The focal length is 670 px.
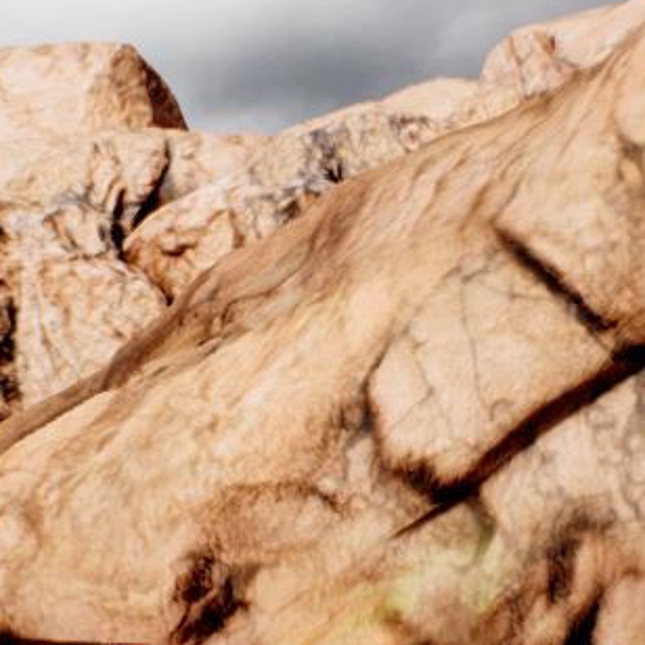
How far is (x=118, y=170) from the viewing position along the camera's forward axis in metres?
41.4

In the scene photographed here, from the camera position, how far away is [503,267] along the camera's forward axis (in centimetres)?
684

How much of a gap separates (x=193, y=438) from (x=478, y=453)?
2.76m

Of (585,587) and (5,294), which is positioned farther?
(5,294)

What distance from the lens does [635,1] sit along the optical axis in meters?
45.3

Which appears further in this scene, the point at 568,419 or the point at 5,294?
the point at 5,294

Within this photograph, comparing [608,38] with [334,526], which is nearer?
[334,526]

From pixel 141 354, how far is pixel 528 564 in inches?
277

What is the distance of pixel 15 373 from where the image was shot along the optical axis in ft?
110

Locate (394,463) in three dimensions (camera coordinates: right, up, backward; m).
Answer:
(0.71, -1.38, -6.43)

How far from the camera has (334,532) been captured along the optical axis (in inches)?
256

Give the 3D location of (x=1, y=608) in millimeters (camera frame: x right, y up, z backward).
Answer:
(-3053, -2737, -6443)

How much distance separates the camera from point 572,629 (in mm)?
6153

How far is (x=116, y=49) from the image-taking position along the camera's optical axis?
69.5 m

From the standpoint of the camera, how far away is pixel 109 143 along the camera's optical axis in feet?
141

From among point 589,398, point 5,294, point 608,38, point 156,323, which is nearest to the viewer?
point 589,398

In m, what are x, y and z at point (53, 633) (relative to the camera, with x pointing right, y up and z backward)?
(-2.57, -2.99, -6.45)

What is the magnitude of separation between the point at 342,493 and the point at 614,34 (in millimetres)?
44955

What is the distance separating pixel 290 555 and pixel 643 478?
3518 millimetres

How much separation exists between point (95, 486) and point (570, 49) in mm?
46724

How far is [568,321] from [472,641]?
3.16 meters

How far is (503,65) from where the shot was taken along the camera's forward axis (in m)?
53.4

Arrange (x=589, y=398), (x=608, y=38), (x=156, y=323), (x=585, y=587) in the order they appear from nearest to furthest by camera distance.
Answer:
(x=585, y=587), (x=589, y=398), (x=156, y=323), (x=608, y=38)
